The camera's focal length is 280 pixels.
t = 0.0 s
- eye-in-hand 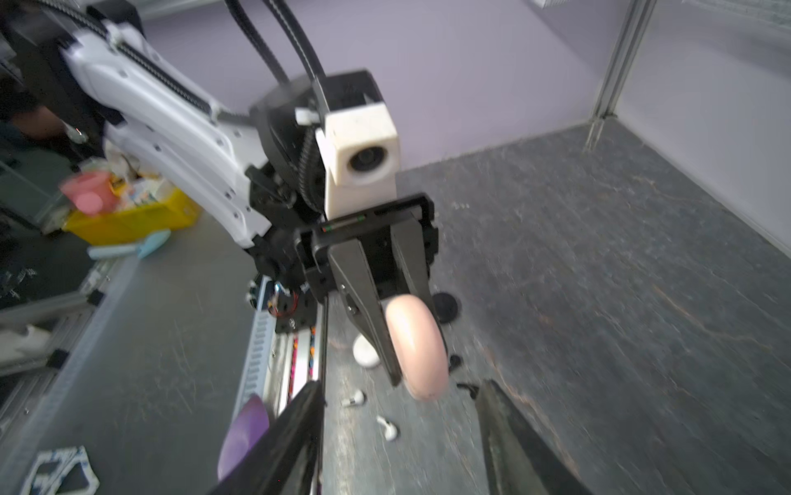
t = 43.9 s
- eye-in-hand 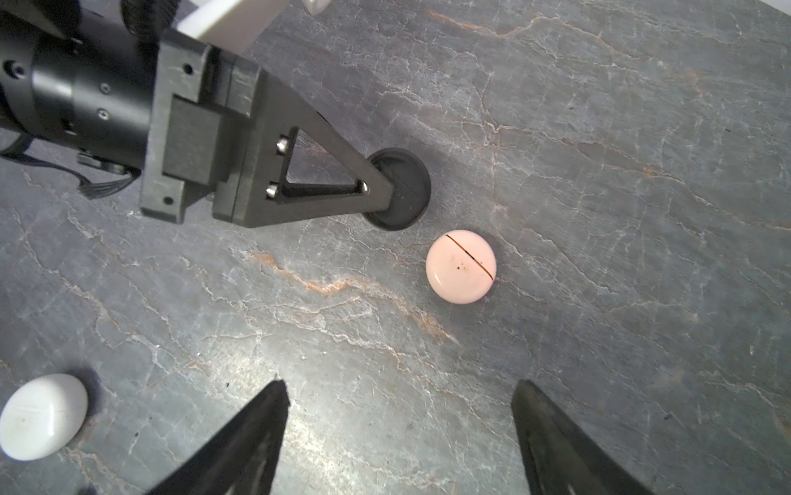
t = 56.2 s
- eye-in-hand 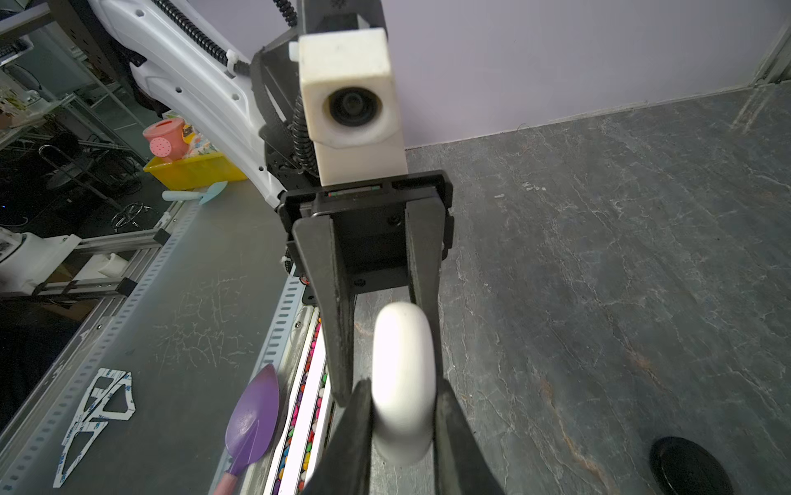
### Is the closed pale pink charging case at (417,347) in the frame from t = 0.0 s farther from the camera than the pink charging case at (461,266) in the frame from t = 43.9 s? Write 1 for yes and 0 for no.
0

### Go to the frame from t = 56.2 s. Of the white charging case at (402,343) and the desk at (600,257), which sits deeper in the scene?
desk

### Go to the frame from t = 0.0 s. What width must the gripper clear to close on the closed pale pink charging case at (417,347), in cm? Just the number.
2.4

